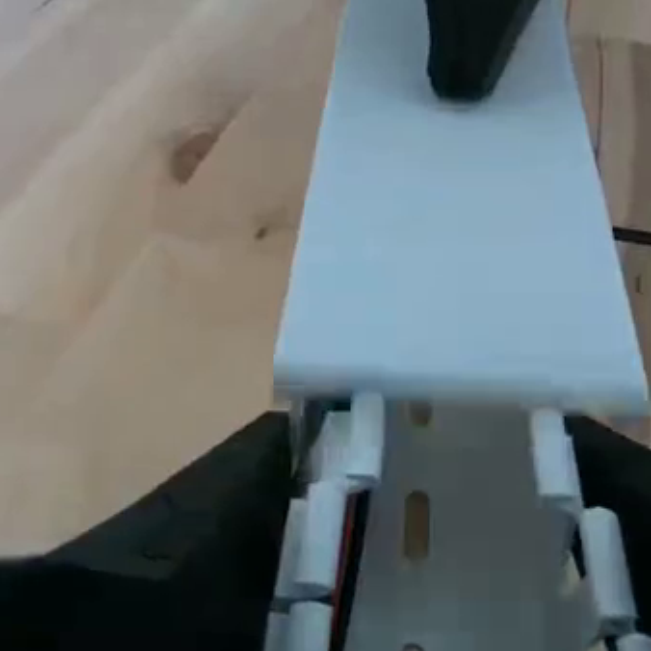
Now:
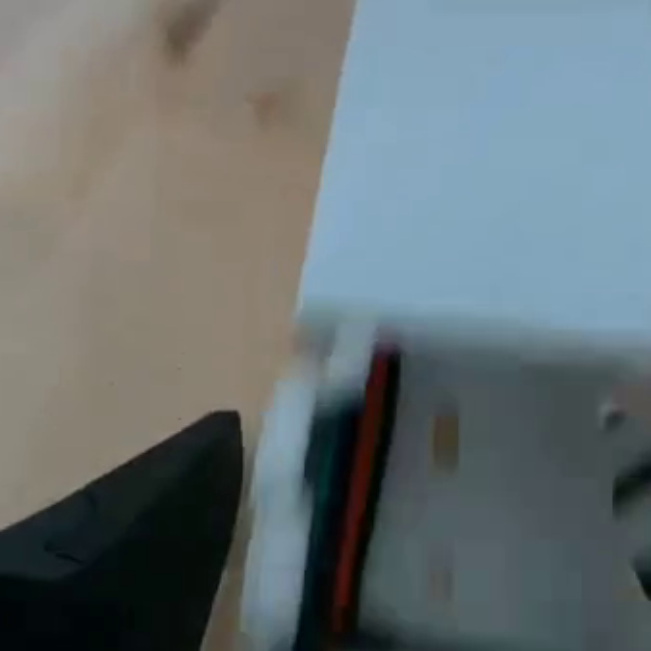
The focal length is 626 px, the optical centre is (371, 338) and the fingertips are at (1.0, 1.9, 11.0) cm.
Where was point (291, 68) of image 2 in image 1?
[286, 185]
